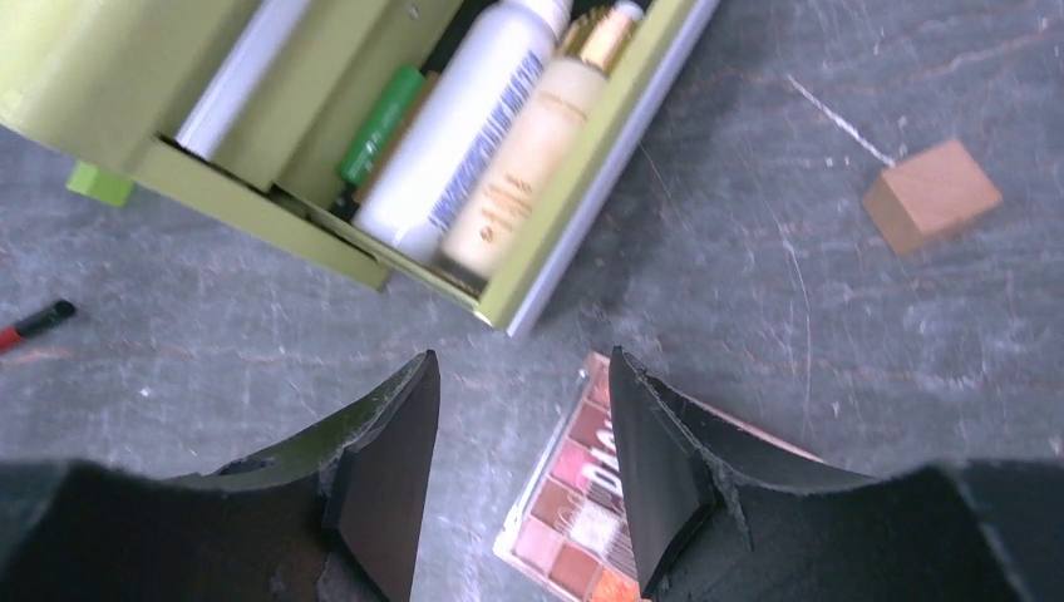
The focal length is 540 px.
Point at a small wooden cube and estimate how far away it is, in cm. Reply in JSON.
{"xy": [929, 195], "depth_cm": 20.6}
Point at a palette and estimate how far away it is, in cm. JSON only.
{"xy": [563, 539], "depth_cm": 23.8}
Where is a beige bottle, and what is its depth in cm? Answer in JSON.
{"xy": [552, 118], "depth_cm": 23.5}
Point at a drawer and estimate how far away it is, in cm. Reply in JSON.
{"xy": [104, 80], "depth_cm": 15.2}
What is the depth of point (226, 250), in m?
0.35
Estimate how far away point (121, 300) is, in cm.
36.5
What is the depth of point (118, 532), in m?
0.04
